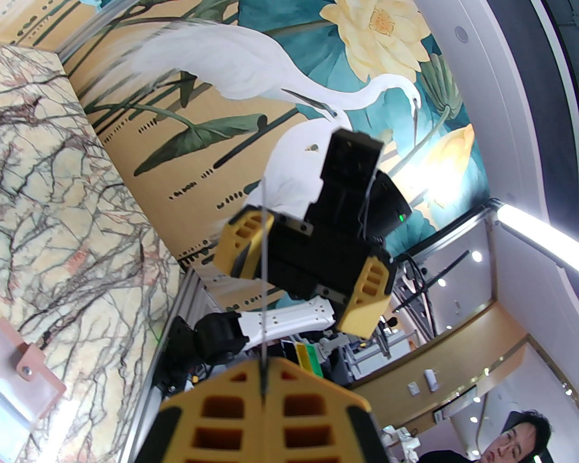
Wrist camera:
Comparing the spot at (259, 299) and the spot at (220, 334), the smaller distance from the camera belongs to the spot at (220, 334).
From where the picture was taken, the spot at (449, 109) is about 27.0 in away.
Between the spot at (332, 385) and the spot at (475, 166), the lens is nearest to the spot at (332, 385).
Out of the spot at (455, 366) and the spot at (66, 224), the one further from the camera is the spot at (455, 366).
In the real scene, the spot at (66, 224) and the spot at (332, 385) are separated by 19.4 in, point to point.
